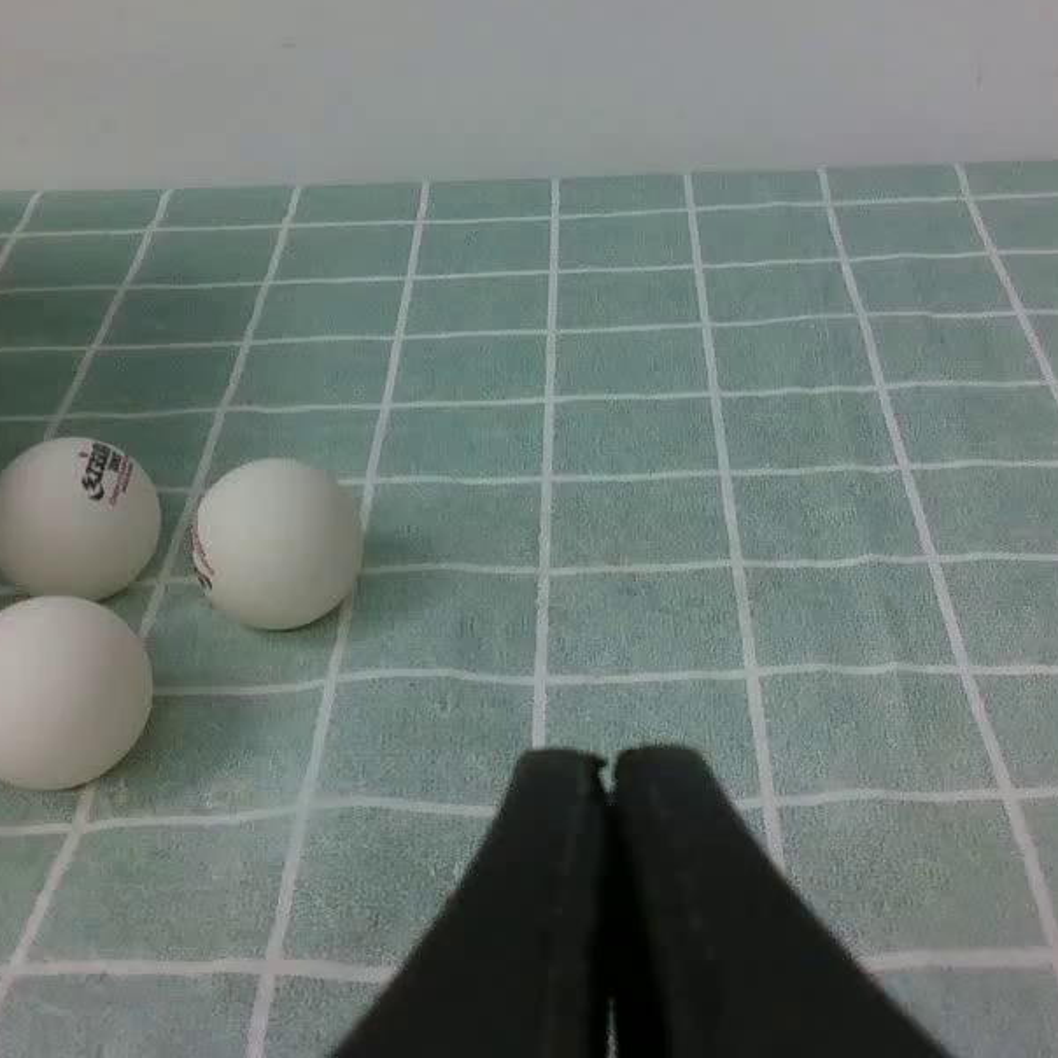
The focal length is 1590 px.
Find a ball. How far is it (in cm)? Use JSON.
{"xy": [49, 670], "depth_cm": 32.3}
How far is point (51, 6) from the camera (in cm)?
57.0
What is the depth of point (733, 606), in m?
0.378
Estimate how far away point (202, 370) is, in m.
0.482
